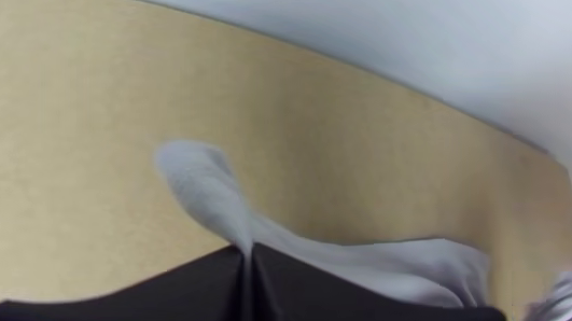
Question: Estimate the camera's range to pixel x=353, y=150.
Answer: 36.5 cm

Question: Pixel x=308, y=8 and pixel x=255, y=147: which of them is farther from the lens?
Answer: Pixel x=308, y=8

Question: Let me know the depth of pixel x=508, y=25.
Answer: 38.0 cm

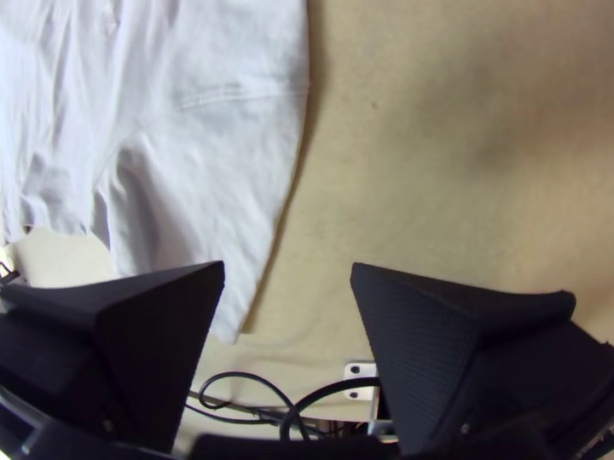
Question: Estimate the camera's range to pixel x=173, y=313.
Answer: 7.5 cm

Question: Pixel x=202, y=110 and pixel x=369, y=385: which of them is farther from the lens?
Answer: Pixel x=369, y=385

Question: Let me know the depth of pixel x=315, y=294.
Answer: 19.3 cm

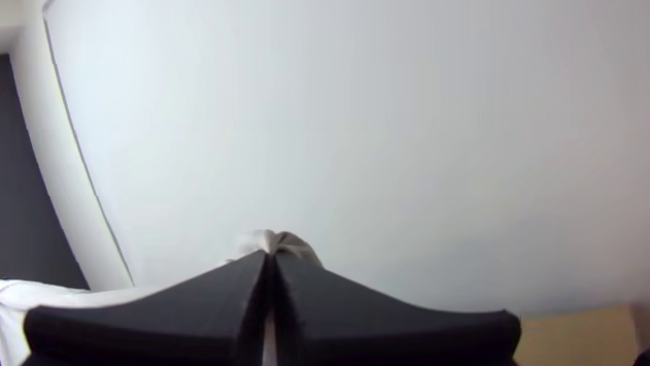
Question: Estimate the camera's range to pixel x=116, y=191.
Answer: 106.3 cm

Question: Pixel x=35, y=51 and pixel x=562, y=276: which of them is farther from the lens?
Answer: Pixel x=35, y=51

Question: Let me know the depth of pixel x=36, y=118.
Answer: 121.3 cm

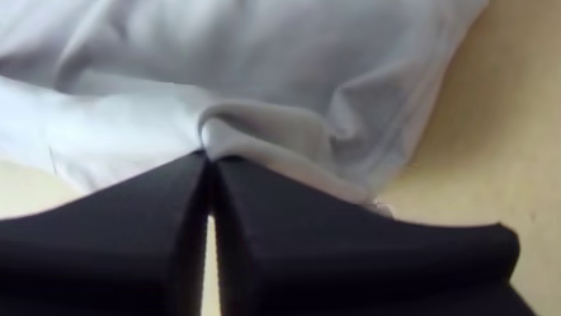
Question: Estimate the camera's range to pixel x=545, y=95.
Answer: 18.9 cm

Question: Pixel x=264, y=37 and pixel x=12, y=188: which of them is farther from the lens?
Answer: Pixel x=12, y=188

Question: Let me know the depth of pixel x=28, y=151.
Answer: 26.6 cm

